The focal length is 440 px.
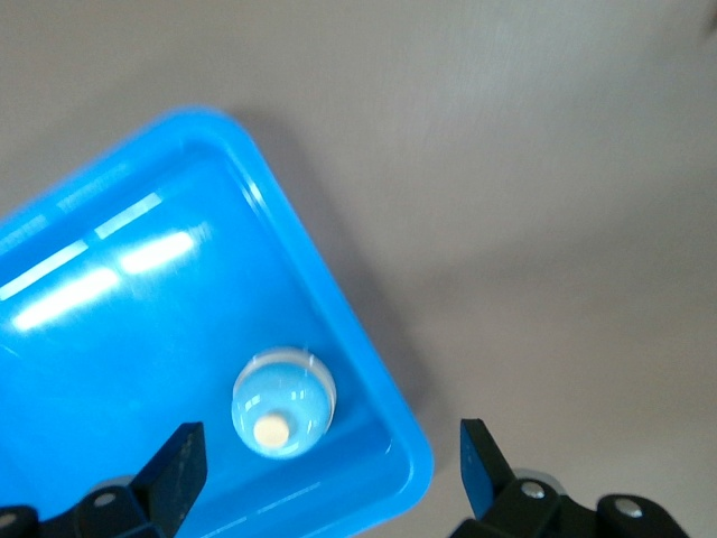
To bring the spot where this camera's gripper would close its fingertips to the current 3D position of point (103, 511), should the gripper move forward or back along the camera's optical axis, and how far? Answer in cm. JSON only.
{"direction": "back", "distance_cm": 6.5}

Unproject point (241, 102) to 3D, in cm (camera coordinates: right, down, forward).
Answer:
(-7.0, -9.8, 25.1)

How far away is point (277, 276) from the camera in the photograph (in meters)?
0.27

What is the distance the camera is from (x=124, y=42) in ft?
0.81

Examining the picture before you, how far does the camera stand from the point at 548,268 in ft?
0.85

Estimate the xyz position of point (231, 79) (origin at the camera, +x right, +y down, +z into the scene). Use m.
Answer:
(-0.075, -0.111, 0.249)

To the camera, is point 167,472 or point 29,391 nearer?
point 167,472

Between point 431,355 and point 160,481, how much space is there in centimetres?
18.6

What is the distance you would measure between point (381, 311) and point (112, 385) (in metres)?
0.19

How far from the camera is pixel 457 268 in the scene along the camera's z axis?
0.26m

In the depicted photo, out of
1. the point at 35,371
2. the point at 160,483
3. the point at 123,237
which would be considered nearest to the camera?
the point at 160,483

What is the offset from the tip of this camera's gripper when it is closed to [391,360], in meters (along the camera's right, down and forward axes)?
(0.030, -0.003, 0.112)

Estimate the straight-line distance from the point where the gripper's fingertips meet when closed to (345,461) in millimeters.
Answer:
146

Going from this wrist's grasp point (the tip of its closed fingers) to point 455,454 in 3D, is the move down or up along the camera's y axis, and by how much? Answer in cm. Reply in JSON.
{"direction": "down", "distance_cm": 6.2}

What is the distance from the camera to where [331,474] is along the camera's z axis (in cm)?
29.5

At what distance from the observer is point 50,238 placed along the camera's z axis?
0.25 m

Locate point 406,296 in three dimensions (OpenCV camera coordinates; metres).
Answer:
(0.028, 0.016, 0.267)

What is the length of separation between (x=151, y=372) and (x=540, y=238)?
10.29 inches

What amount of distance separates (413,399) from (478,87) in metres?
0.19

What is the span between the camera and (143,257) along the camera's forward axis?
26.9 centimetres

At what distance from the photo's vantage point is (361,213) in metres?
0.26

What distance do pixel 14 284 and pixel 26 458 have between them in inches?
4.99

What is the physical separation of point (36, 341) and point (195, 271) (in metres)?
0.12

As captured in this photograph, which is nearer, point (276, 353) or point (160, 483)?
point (160, 483)

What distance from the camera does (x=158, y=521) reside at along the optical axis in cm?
11.3

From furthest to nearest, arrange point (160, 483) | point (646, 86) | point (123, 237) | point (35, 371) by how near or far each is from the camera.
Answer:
1. point (35, 371)
2. point (123, 237)
3. point (646, 86)
4. point (160, 483)

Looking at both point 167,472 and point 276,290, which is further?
point 276,290
